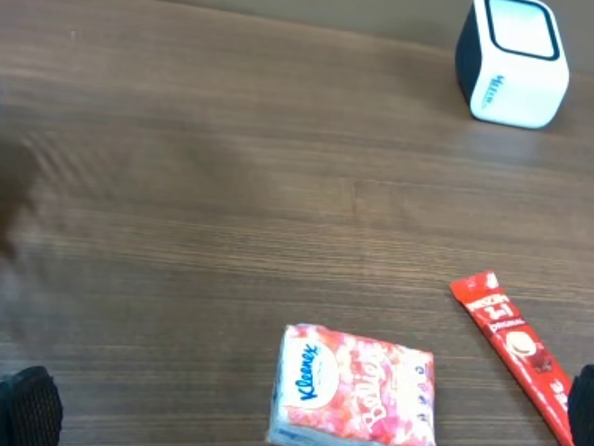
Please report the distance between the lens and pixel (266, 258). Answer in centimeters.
Its depth is about 31.4 centimeters.
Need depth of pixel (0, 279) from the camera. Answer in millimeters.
I'd say 272 millimeters.
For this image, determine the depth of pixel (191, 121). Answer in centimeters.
About 40.5 centimeters.
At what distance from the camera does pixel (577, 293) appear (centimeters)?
The camera is 33.6 centimeters from pixel (577, 293).
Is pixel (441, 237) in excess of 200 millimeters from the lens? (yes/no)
Yes.
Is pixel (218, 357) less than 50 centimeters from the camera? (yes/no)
Yes.
